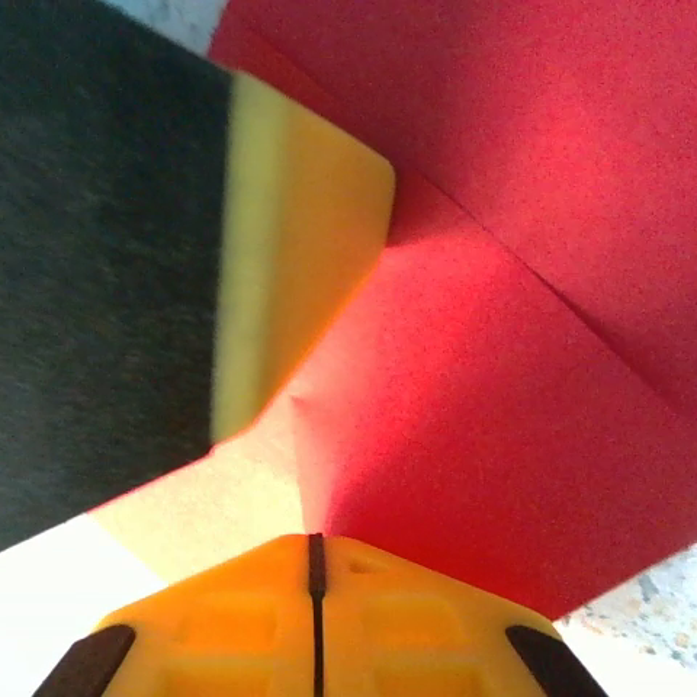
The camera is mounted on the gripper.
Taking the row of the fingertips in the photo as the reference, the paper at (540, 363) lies above it.
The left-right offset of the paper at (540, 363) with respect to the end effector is 3 cm to the right.
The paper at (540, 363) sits 8 cm from the camera.
